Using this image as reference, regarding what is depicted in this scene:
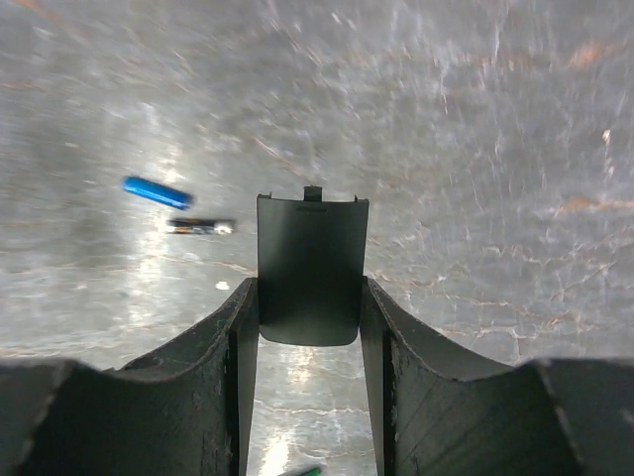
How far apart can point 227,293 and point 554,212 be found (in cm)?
24.1

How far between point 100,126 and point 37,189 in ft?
0.203

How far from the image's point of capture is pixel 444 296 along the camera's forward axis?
0.283 metres

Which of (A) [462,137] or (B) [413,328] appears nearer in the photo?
(B) [413,328]

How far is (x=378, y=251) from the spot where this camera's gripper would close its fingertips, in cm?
13.4

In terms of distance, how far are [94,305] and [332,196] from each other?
0.186m

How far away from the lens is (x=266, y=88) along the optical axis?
25.1cm

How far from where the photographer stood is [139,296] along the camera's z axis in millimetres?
274

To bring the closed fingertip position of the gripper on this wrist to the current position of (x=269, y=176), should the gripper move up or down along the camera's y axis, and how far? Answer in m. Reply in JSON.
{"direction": "up", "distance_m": 0.060}

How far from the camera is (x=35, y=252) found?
0.265 meters

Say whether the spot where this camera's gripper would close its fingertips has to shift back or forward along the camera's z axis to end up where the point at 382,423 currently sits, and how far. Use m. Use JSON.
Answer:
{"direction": "back", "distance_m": 0.057}

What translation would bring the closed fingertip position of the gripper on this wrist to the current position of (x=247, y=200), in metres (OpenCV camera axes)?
(-0.044, -0.044, 0.115)

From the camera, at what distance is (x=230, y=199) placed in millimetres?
264

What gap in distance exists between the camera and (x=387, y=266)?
27.7 cm

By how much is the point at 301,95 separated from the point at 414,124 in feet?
0.255

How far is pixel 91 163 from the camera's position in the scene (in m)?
0.255

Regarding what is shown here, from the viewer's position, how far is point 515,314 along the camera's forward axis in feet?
0.946

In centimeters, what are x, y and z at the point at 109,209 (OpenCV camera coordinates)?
(-14.0, -2.0, 26.2)

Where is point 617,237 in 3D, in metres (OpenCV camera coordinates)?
(0.221, -0.001, 0.280)

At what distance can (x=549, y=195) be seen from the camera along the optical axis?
0.272 metres

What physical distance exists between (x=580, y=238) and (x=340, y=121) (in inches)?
7.63

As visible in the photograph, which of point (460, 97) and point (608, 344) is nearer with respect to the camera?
point (460, 97)

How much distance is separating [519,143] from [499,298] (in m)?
0.112

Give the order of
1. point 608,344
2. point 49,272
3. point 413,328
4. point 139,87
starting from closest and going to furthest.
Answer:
1. point 413,328
2. point 139,87
3. point 49,272
4. point 608,344

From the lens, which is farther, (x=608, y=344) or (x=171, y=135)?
(x=608, y=344)

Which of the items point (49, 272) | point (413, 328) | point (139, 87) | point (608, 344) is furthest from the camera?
point (608, 344)

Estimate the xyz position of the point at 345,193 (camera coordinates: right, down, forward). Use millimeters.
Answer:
(21, -31, 266)
